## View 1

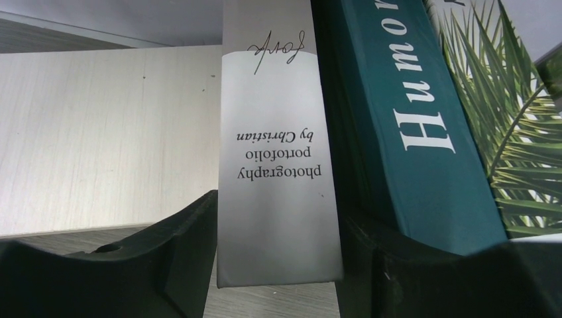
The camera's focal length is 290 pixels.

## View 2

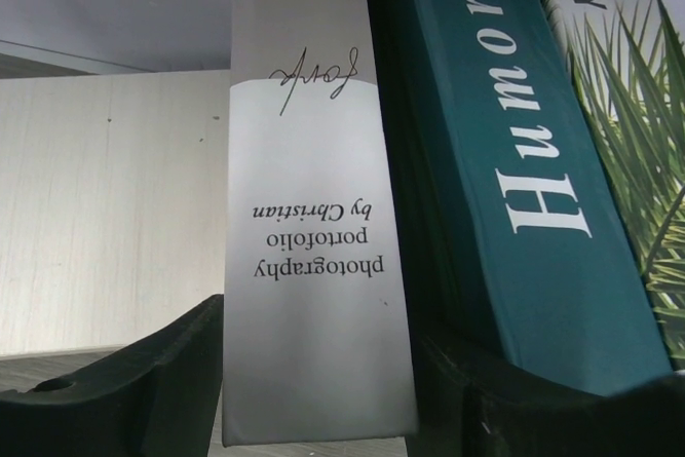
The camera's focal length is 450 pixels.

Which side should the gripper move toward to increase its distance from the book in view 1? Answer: Left
